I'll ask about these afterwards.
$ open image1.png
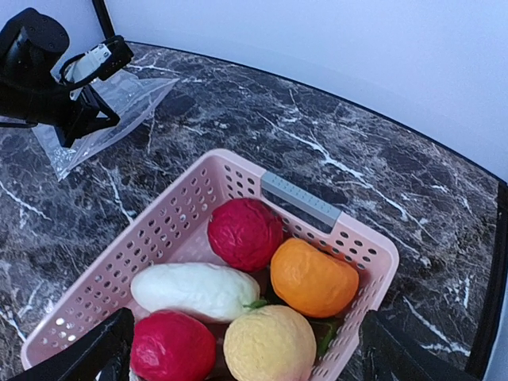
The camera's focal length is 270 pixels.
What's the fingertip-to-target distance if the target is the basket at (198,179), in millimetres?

roughly 200 mm

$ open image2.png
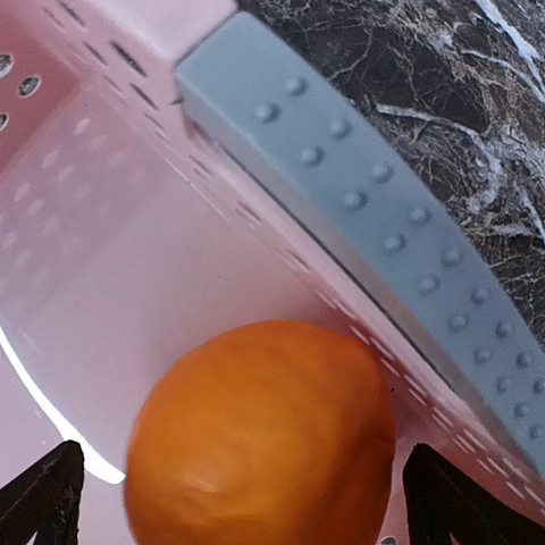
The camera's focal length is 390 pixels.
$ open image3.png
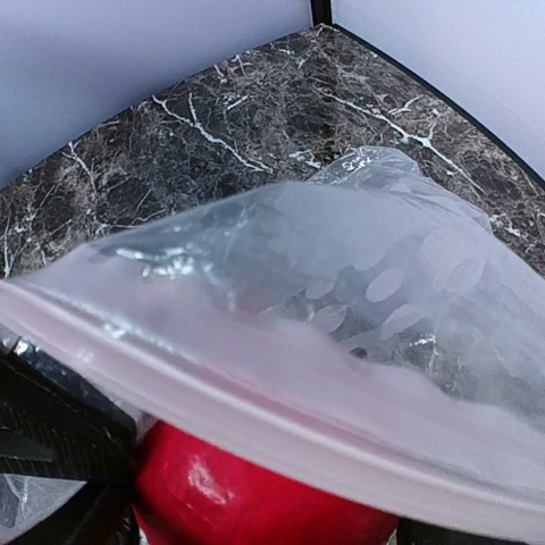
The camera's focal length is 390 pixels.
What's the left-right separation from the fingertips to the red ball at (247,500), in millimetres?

4 mm to the left

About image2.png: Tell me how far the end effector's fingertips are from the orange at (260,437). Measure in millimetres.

roughly 22 mm

